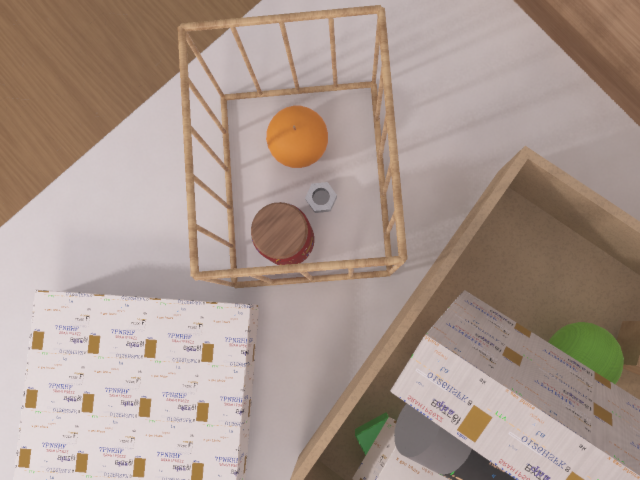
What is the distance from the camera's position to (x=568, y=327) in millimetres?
696

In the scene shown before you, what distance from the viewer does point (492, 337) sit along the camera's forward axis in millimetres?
585

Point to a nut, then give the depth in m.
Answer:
(318, 188), 0.761 m

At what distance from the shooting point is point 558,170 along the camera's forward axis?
0.645 metres

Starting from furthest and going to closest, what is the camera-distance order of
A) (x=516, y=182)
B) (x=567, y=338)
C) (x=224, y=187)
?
1. (x=224, y=187)
2. (x=516, y=182)
3. (x=567, y=338)

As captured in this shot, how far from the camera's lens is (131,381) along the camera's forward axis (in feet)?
2.287

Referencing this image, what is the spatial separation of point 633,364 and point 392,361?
25.2 centimetres

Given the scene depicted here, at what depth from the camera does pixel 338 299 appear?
761 mm

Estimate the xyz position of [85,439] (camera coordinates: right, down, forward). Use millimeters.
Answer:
(-247, 211, 693)

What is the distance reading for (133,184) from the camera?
78.8cm

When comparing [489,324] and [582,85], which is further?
[582,85]

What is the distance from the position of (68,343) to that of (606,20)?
0.695 metres

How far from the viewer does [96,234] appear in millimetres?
783

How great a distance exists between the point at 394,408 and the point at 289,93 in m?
0.387

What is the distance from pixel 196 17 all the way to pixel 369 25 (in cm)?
86.5

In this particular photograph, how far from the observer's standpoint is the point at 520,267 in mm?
752

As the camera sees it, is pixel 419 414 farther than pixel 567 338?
No

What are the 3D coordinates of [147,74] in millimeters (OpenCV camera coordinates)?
(-403, -386, 1532)
